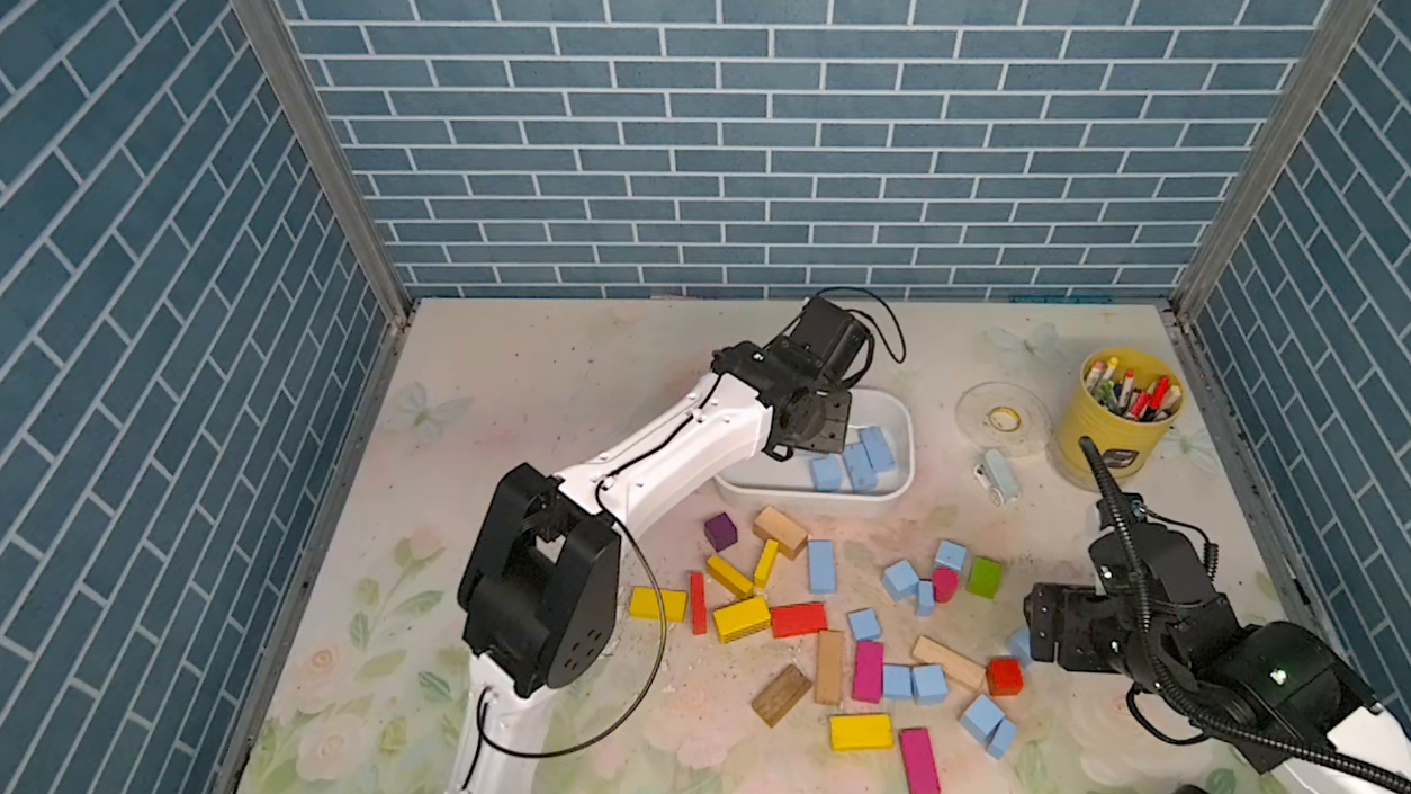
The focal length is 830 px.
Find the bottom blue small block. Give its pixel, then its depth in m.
(1004, 733), 0.822 m
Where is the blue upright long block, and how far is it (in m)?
(820, 553), 0.967 m
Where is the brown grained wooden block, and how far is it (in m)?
(773, 704), 0.851 m
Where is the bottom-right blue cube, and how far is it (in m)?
(981, 717), 0.832 m
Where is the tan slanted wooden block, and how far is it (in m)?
(960, 667), 0.879 m
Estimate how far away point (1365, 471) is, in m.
0.911
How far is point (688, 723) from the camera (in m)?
0.852
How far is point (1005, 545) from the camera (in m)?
0.982
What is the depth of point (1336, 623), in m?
0.969
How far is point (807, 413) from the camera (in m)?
0.704
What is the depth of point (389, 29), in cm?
94.6
